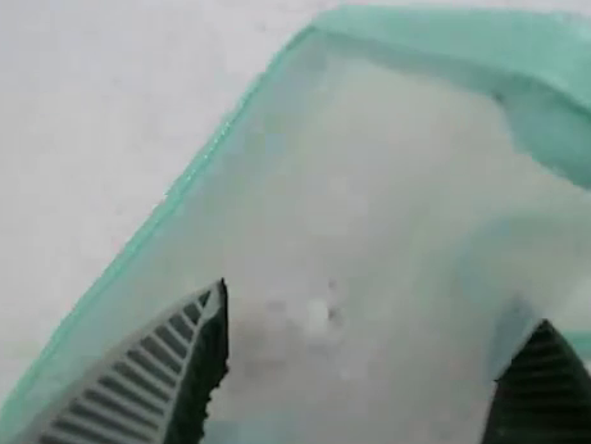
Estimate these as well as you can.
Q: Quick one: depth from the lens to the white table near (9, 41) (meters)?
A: 0.278 meters
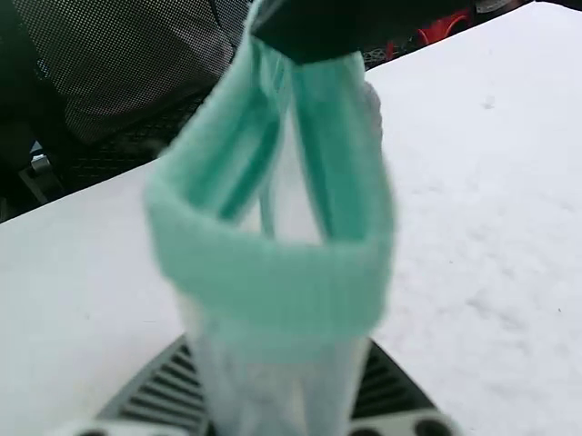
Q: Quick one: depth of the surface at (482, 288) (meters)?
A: 0.279 meters
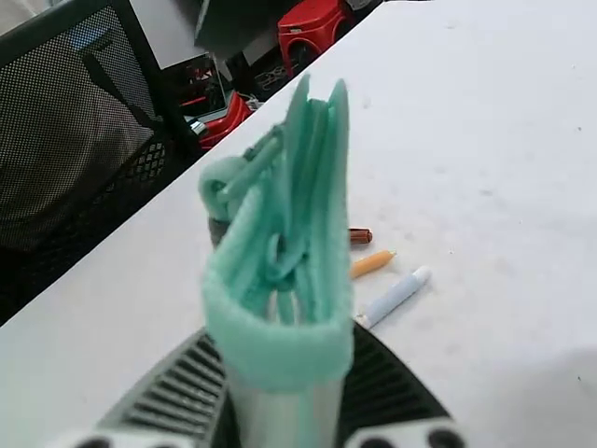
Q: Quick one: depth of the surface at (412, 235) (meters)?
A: 0.360 meters
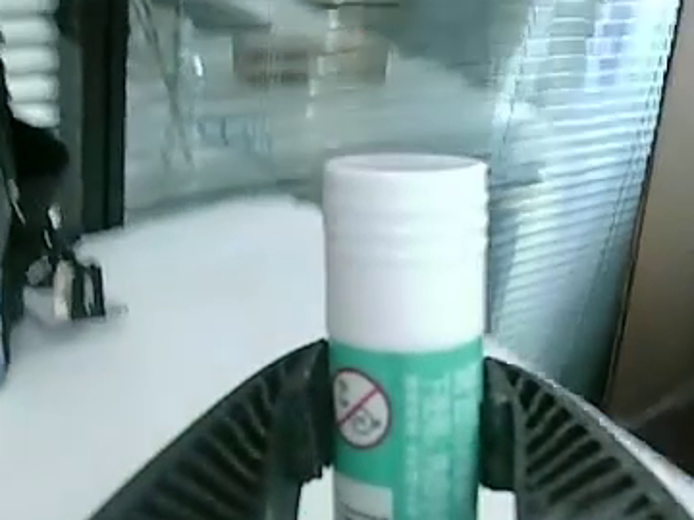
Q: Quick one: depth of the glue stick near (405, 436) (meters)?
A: 0.126 meters
